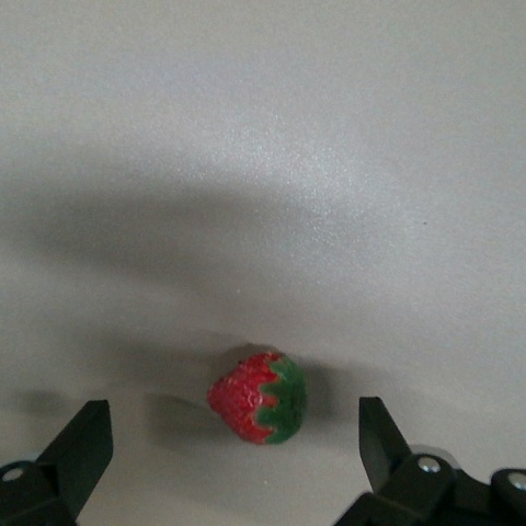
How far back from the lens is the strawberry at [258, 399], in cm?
14.9
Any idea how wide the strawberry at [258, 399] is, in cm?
3.3
